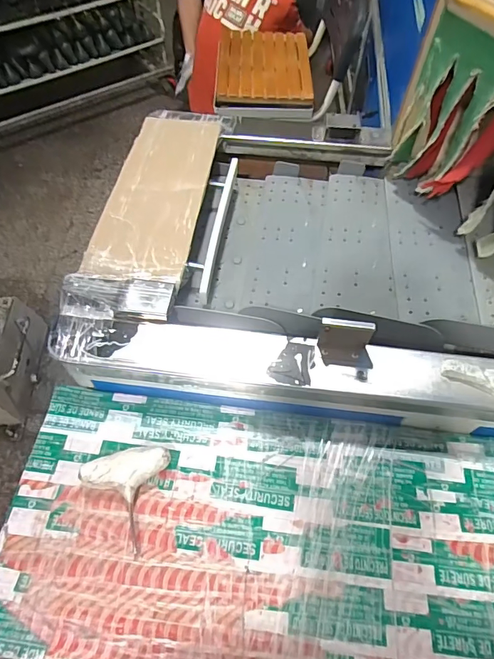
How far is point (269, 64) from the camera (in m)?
1.22
